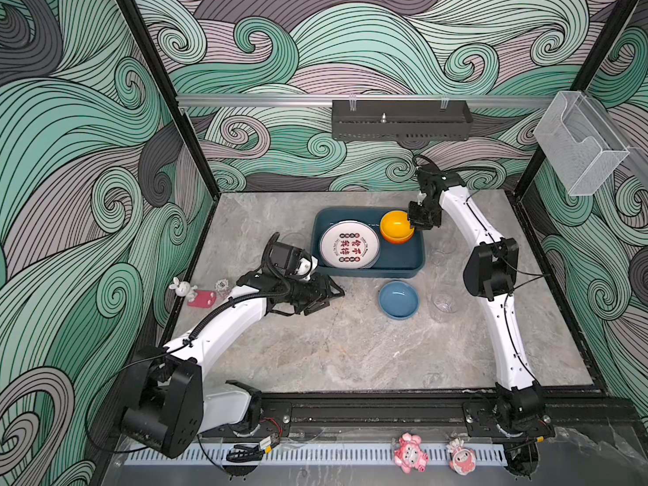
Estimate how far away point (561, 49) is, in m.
0.889
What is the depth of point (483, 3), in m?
0.809
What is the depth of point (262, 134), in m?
1.102
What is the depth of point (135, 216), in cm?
83.4
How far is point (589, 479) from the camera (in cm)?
69.2
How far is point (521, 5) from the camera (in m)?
0.806
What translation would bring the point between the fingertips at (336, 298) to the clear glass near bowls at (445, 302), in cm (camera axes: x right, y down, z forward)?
31.5, 3.9, 10.6
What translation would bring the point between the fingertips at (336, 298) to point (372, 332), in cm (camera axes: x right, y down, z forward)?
10.0, 11.2, 6.7
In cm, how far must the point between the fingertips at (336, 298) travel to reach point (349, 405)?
25.7
